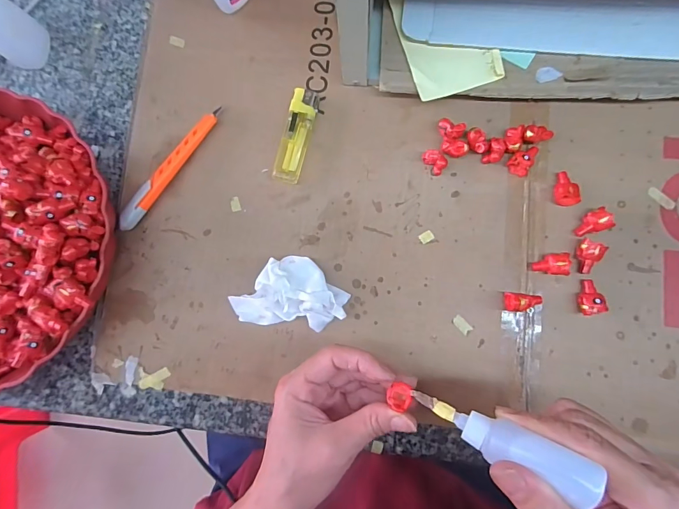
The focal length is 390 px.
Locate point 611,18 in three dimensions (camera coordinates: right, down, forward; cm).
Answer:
(21.1, -18.4, 30.8)

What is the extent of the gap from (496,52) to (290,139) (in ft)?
0.586

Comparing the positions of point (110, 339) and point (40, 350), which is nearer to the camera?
point (40, 350)

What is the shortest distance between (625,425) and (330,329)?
225 mm

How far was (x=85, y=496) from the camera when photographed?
1.043 meters

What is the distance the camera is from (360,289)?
0.316m

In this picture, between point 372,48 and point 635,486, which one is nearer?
point 635,486

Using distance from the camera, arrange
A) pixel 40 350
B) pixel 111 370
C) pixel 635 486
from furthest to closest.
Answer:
pixel 111 370 > pixel 40 350 > pixel 635 486

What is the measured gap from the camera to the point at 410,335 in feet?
1.015

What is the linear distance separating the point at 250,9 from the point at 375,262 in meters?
0.254

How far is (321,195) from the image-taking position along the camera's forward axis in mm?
326

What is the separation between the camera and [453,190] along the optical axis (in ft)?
1.048

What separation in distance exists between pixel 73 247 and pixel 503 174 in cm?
33.0

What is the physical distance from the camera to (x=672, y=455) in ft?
0.949

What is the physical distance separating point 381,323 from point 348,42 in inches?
9.14

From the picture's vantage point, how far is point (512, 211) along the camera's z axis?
1.029 feet

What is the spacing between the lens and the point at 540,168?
317 mm

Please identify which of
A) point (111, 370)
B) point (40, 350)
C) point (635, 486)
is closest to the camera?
point (635, 486)

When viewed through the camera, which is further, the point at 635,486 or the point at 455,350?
the point at 455,350

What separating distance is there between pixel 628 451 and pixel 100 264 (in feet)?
1.139

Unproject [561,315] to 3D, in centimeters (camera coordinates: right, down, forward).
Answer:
(16.8, 4.6, 30.2)

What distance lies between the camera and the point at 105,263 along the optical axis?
290 millimetres

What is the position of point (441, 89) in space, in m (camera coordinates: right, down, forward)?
(0.081, -0.131, 0.310)
